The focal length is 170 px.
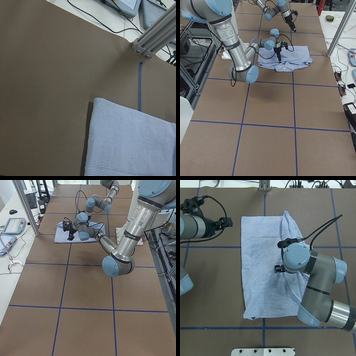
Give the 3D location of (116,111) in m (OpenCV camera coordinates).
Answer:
(0.063, 0.052, 0.374)

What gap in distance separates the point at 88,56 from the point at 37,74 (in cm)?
13.7

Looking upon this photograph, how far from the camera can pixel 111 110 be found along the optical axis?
0.37 m

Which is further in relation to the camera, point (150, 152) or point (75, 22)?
point (75, 22)

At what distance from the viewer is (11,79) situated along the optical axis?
306 millimetres

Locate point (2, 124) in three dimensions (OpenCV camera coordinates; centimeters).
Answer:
(-13.8, 5.9, 26.8)

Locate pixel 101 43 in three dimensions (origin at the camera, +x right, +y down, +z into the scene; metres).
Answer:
(0.036, -0.119, 0.456)

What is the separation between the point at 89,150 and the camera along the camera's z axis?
0.31 m

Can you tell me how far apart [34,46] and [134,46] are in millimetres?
278

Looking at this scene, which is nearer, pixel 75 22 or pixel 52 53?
pixel 52 53

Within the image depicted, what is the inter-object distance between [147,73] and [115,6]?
37.6cm

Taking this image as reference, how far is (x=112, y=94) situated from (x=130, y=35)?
0.40m

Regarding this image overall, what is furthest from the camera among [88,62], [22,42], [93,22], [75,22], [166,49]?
[166,49]

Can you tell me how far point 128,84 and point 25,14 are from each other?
297mm

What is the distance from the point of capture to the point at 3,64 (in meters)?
0.31

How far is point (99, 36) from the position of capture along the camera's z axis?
1.524 feet

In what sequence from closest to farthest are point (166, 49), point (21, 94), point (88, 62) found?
point (21, 94) → point (88, 62) → point (166, 49)

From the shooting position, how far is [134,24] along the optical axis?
2.494 ft

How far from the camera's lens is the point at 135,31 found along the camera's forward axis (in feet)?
2.42

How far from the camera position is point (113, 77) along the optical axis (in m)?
0.42

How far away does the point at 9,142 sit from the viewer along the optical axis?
263 mm

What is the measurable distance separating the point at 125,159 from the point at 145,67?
267 mm

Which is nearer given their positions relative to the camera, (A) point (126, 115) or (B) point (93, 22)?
(A) point (126, 115)
